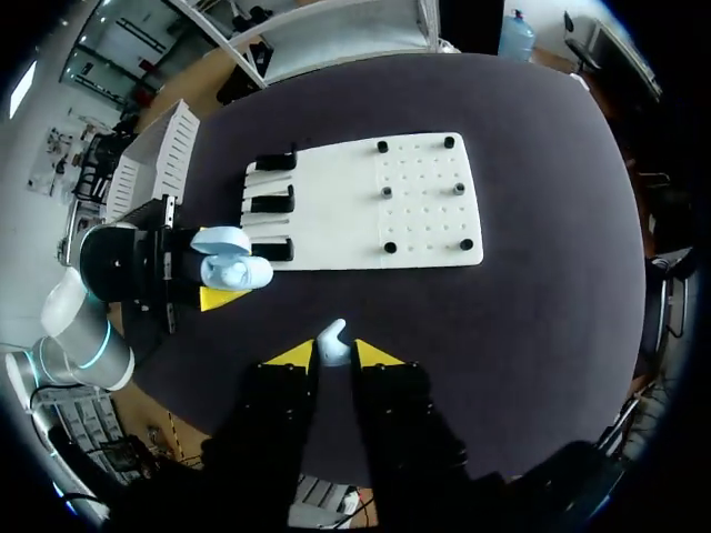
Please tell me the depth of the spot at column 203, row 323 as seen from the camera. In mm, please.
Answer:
Roughly 317 mm
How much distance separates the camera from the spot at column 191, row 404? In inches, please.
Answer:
Roughly 12.6 in
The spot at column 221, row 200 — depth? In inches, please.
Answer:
Roughly 13.1 in
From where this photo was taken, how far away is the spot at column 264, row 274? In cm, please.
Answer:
Roughly 15.2 cm
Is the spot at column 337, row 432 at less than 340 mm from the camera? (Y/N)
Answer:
Y
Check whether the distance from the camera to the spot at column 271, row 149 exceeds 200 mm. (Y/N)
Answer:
Y
